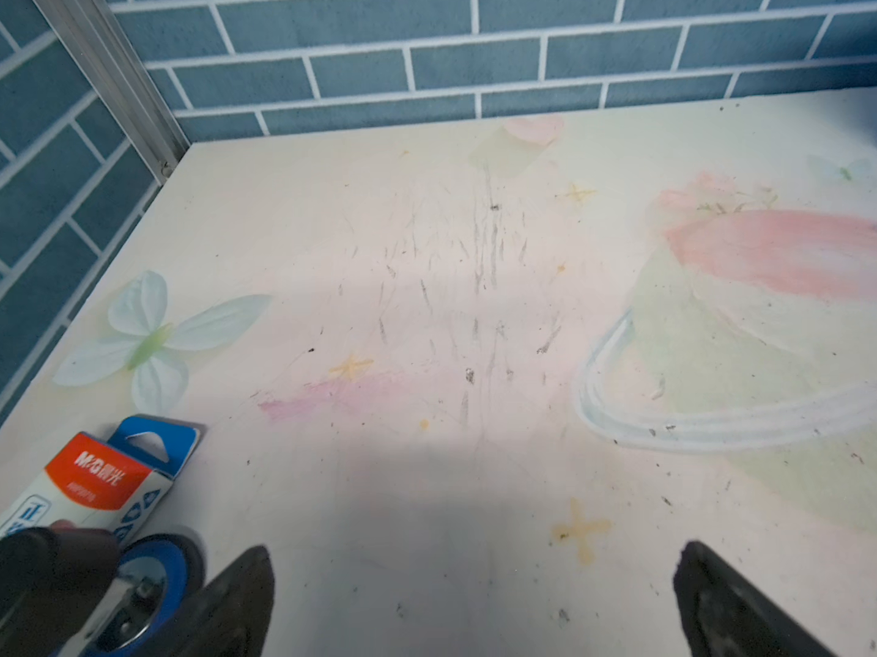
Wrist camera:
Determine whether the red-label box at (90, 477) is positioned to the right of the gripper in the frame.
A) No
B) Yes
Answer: A) No
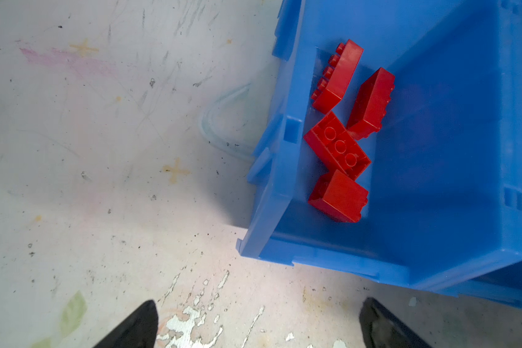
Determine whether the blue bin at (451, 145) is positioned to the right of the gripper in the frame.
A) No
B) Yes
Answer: B) Yes
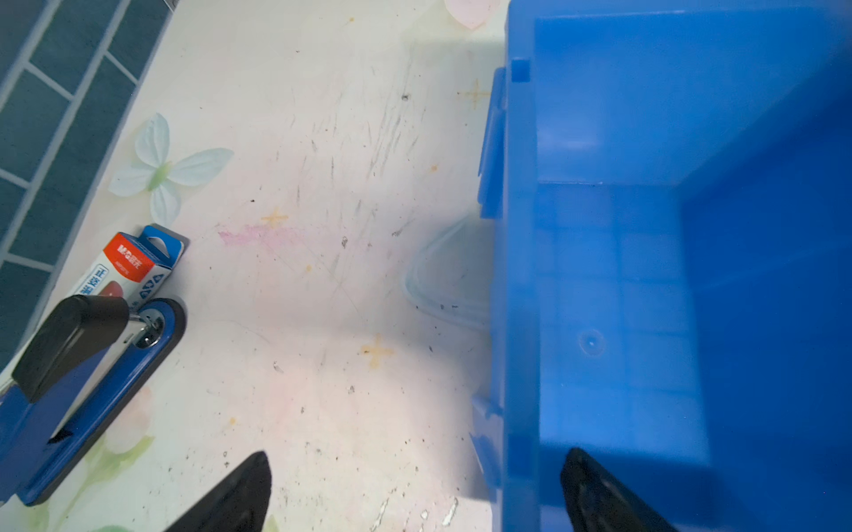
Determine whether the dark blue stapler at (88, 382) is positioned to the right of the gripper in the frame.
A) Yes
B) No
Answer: B) No
